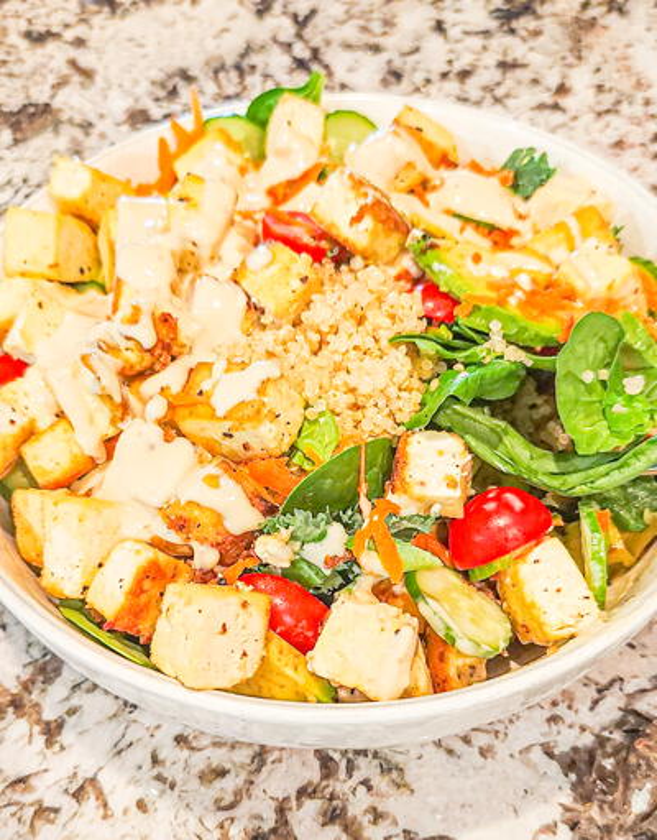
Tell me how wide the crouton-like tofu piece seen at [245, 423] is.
0.023 m
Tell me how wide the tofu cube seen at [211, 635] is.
0.024 m
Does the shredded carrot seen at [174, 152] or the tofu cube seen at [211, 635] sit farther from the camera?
the shredded carrot
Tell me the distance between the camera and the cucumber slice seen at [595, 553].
0.320 m
